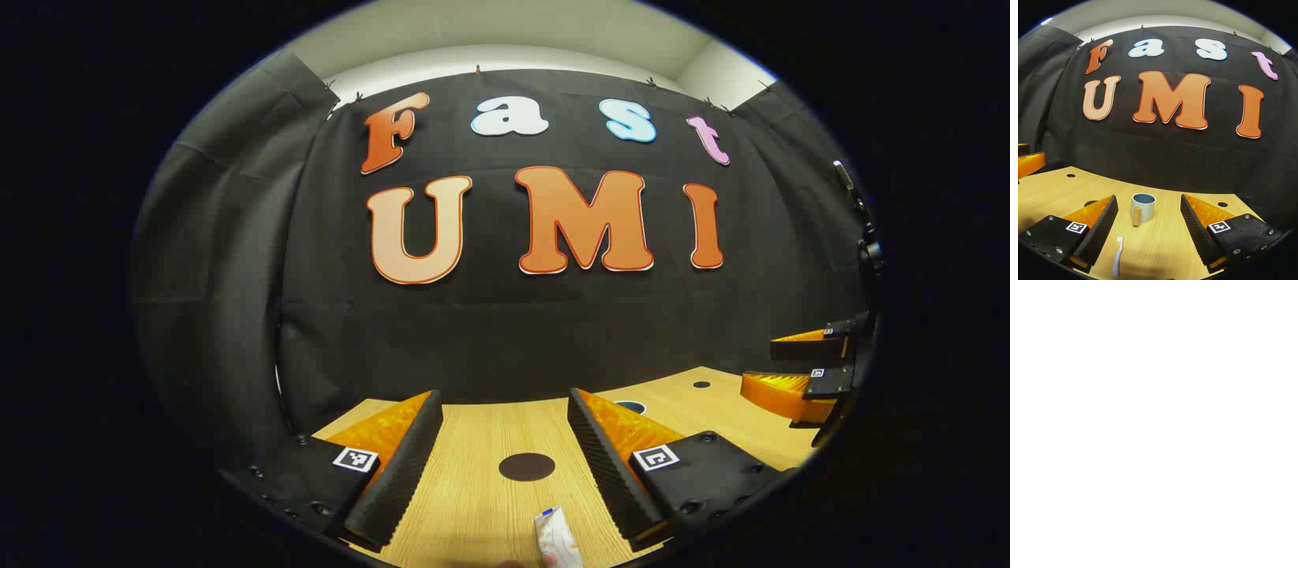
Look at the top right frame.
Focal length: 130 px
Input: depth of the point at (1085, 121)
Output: 688 mm.
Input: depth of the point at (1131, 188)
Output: 571 mm.
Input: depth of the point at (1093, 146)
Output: 695 mm.
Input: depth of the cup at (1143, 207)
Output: 319 mm.
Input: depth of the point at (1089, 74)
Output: 662 mm.
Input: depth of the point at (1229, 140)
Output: 536 mm.
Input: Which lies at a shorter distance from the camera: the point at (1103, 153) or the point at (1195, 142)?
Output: The point at (1195, 142).
